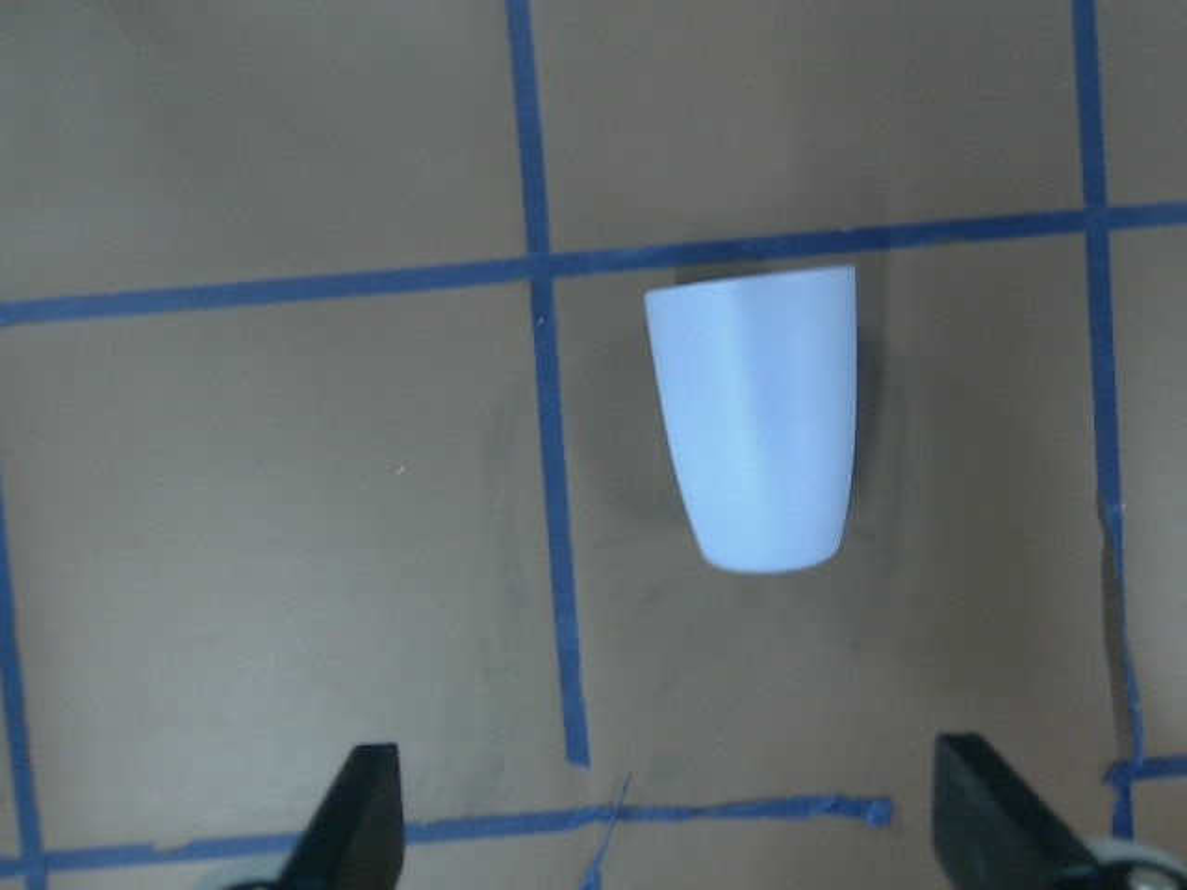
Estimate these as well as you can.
what depth is the pale blue-white cup at
(Unit: mm) Return JSON. -> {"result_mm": 297}
What would you say the width of the pale blue-white cup is (mm)? Return JSON. -> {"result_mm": 69}
How long is the pale blue-white cup at its longest point (mm)? Return JSON. -> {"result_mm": 108}
